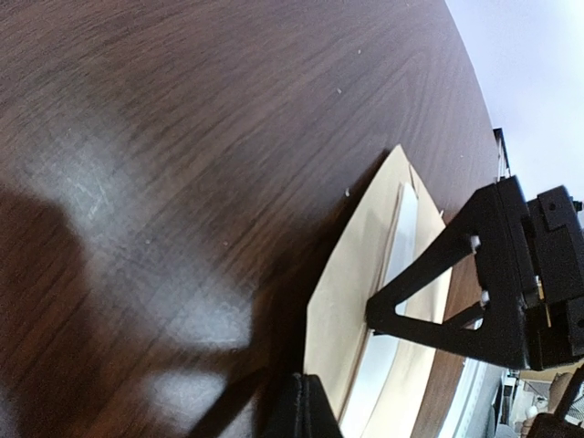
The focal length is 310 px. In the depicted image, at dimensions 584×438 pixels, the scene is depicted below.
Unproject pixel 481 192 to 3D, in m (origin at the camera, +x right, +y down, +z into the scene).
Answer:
(0.071, -0.014, 0.106)

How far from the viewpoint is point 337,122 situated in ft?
0.438

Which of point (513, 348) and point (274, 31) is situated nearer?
point (513, 348)

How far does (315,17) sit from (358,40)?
3.7 cm

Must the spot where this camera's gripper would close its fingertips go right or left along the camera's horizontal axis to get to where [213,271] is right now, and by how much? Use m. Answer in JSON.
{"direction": "left", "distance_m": 0.027}

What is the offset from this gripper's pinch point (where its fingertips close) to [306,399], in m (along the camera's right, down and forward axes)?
(0.001, -0.005, -0.016)

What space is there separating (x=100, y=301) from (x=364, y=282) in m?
0.110

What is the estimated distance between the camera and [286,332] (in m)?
0.107

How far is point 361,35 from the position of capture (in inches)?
6.18

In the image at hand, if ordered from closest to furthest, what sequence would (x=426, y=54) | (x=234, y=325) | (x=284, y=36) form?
1. (x=234, y=325)
2. (x=284, y=36)
3. (x=426, y=54)

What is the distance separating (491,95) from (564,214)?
0.536 m

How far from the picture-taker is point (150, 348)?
72 millimetres

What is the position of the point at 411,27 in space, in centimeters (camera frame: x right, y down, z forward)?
(9.7, -17.6, 21.9)

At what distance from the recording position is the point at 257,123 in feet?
0.335

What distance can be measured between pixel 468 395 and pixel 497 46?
1.814ft

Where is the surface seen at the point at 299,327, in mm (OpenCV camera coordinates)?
(0, 37, 112)

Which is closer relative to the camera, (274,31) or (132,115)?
(132,115)

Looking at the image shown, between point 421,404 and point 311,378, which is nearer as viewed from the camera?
point 311,378

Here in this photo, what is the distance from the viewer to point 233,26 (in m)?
0.094

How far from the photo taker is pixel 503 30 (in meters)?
0.372

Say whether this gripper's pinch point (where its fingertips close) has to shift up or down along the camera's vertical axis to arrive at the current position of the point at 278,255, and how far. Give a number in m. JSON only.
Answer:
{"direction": "up", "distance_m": 0.044}

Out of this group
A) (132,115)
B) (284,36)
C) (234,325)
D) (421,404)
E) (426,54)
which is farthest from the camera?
(426,54)

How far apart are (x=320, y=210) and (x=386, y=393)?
0.377 feet

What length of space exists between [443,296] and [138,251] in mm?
220

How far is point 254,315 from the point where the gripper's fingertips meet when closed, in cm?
3.0

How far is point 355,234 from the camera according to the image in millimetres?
135

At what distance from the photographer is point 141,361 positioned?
71 millimetres
